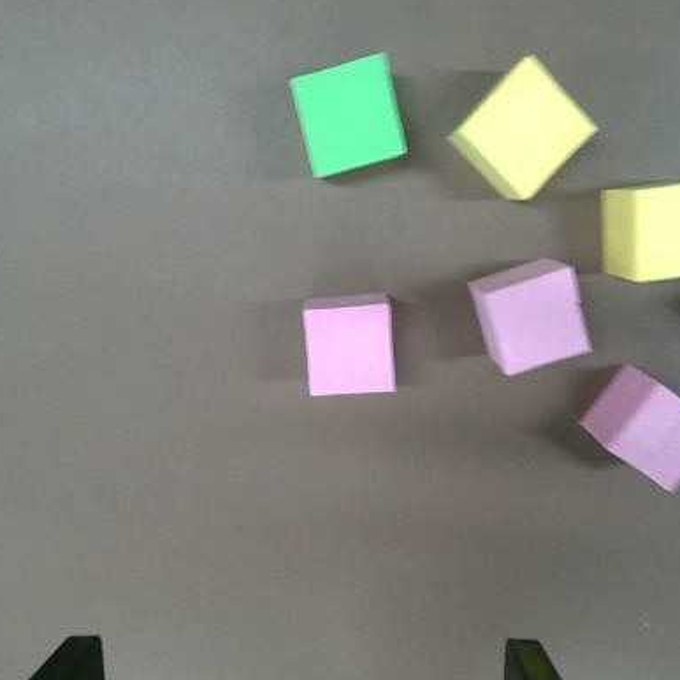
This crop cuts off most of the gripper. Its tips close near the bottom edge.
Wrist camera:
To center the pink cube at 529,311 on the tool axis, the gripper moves 5 inches right and 4 inches up.
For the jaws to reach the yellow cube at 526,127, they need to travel 5 inches right, 9 inches up and 11 inches forward.
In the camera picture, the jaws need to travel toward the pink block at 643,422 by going up.
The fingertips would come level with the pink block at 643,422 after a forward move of 13 inches.
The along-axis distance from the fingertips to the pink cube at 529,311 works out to 12 inches.
